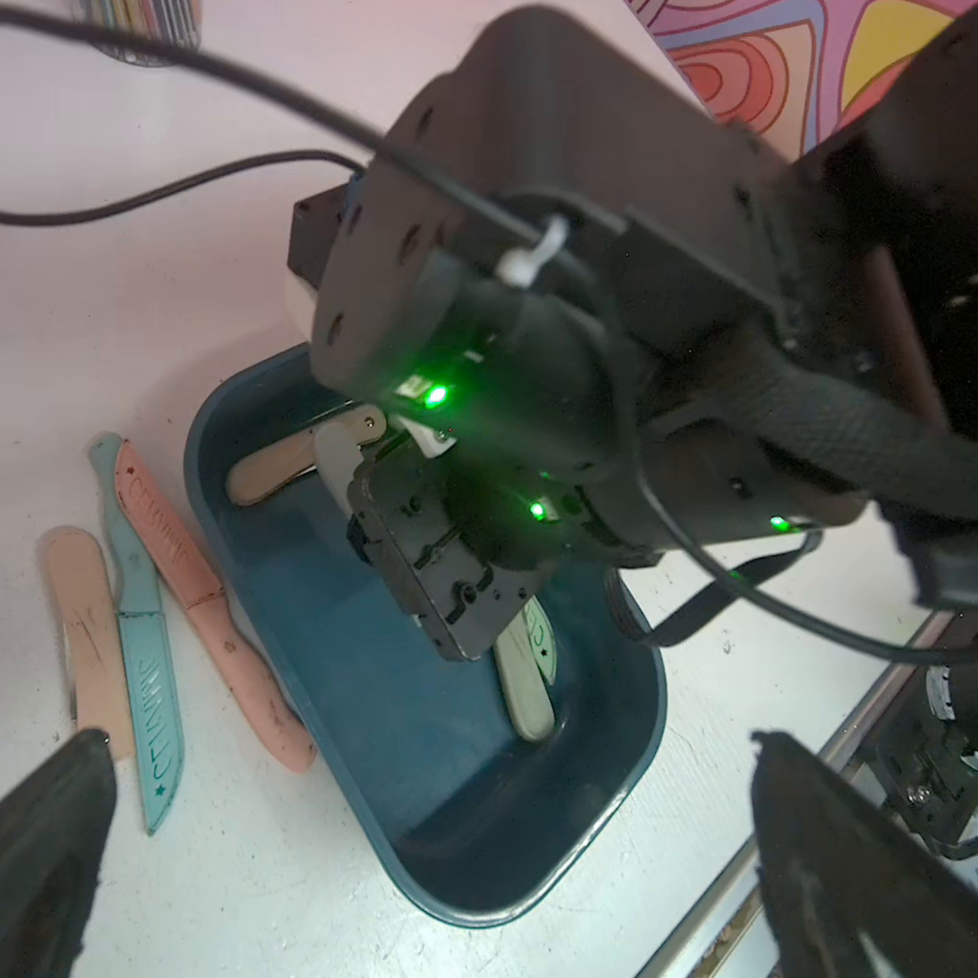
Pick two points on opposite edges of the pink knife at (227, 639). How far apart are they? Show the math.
Physical size ≈ 16.5 cm
Opposite edges: (117, 456), (305, 769)
Size in the image = √((305 - 117)² + (769 - 456)²) = 365 px
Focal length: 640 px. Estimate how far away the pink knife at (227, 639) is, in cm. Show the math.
Depth = focal length × physical size / size in the image = 640 × 16.5 / 365 = 28.9 cm
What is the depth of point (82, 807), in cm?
8.7
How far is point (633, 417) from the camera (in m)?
0.113
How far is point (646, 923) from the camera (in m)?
0.317
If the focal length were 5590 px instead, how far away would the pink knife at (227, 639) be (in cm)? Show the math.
Depth = focal length × physical size / size in the image = 5590 × 16.5 / 365 = 252.7 cm
